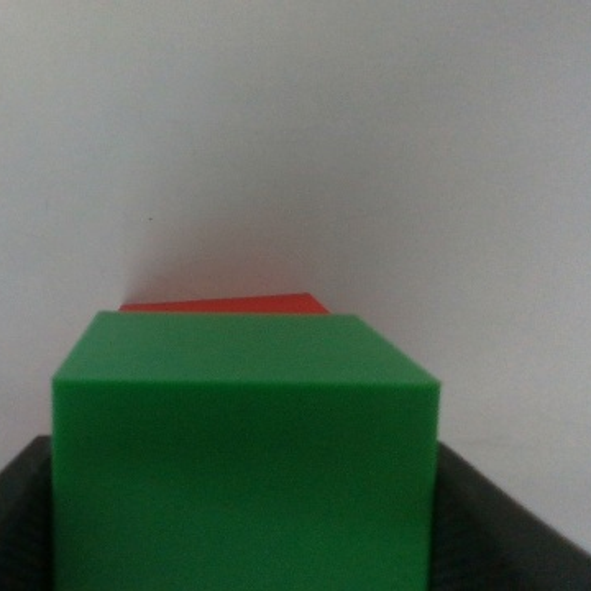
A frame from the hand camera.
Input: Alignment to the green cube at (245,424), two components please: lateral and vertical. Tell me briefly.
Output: 0.1 cm right and 1.5 cm up, then it's aligned.
